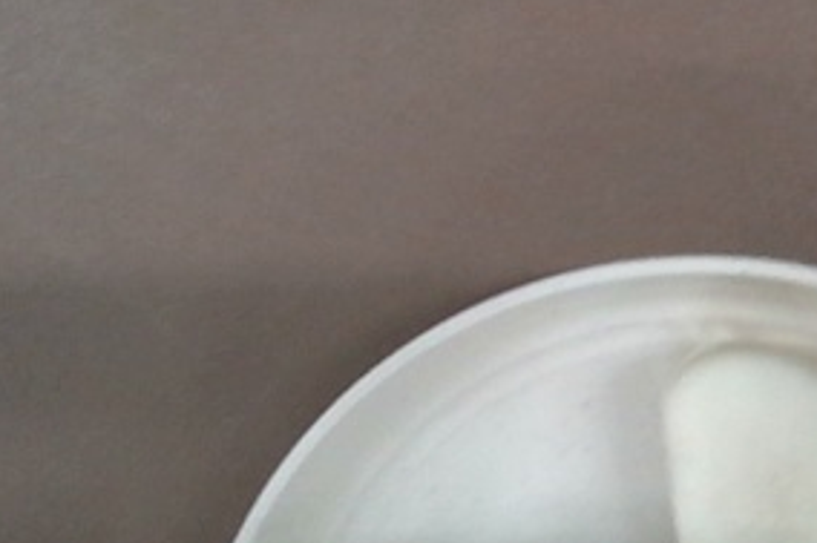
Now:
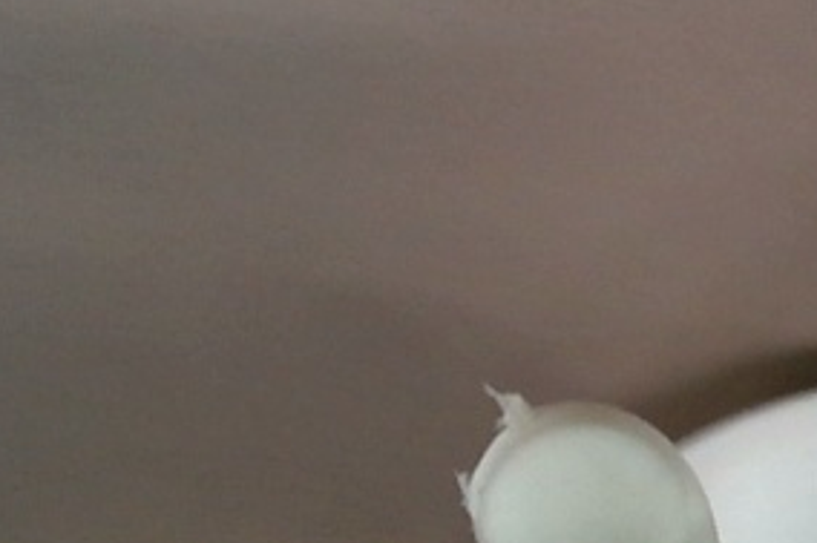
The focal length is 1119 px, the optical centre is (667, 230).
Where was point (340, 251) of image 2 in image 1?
[2, 238]
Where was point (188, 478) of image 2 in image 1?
out of view
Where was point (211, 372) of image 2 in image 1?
out of view
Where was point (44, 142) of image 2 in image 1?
out of view
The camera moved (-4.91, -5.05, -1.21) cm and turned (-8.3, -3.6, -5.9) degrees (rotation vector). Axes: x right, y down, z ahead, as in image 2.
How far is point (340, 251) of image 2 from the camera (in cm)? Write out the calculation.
Same point in image 1: (2, 238)
Lens distortion: small
Without the rotation = (2, 238) rotated by (8.3, 3.6, 5.9) degrees = (96, 14)
Disparity in x = 96 - 340 = -244 px
Pixels from centre = 96 - 667 = -571 px
Depth = (focal length * move right - pixels from centre * move ahead) / disparity = (1119 * (-4.91) - (-571) * (-1.21)) / (-244) = (-5494.29 - 690.91) / (-244) = -6185.2 / (-244) = 25.3 cm
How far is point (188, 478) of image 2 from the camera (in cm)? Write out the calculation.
Same point in image 1: out of view, so can't triangulate
Depth ≈ 26.3 cm
